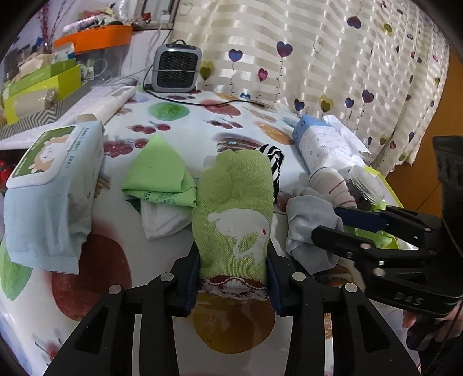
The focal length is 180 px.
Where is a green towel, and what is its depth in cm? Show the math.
Location: (232, 216)
Edge pixels: (192, 220), (270, 226)
Apparent size = √((270 − 192)² + (226 − 220)²) = 78 px
Real size ≈ 4.8 cm
Depth = focal length × real size / apparent size = 180 × 4.8 / 78 = 11.1 cm
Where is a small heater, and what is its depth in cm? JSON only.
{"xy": [176, 67], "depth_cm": 33.2}
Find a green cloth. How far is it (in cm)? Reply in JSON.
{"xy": [158, 176], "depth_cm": 14.8}
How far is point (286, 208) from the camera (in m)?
0.185
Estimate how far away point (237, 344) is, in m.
0.097
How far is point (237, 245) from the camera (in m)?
0.089
